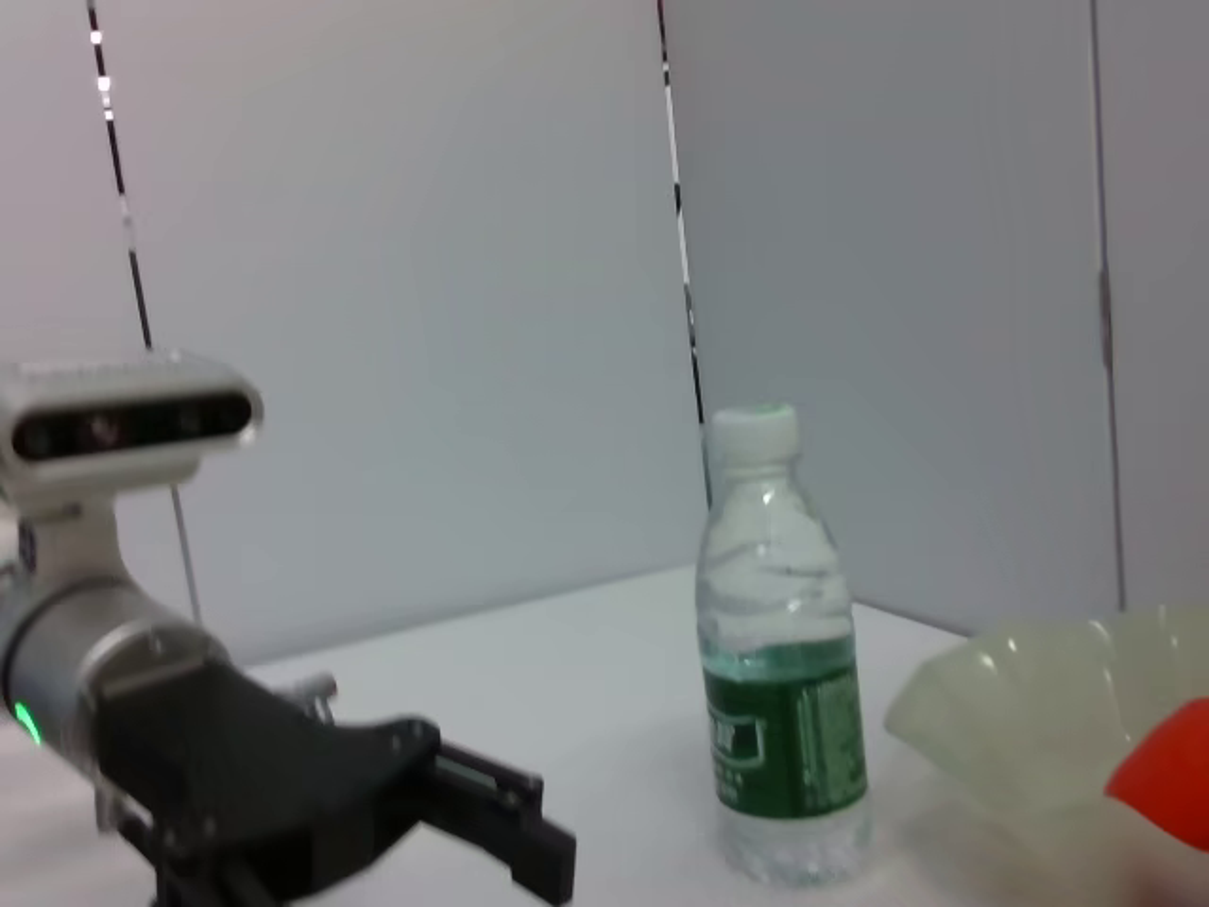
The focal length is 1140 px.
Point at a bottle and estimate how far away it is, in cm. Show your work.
Pixel: (779, 662)
Edges: (698, 653), (855, 639)
Apparent span = √((855 − 698)² + (653 − 639)²) = 158 px
Real span ≈ 5.8 cm
Depth = focal length × real span / apparent span = 1140 × 5.8 / 158 = 41.8 cm
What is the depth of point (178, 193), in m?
0.768
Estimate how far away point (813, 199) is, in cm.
75.5
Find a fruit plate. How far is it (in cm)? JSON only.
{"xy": [1030, 718], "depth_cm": 49.7}
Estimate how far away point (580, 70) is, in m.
0.867
